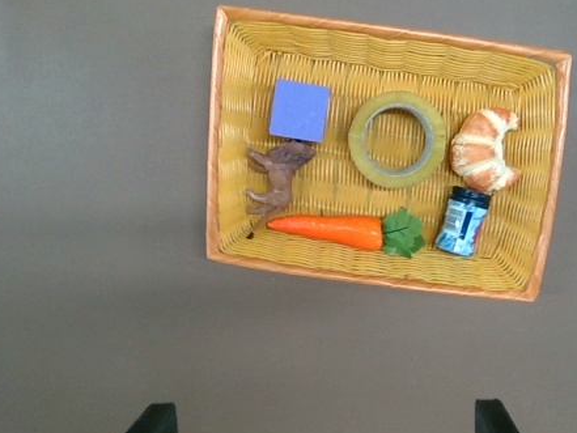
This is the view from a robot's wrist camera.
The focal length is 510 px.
When carrying the tape past obstacles, does the arm need more clearance than with the yellow basket located at (467, 75)?
no
Would you advise leaving a bigger empty area for the tape than for the yellow basket located at (467, 75) on a desk?
no
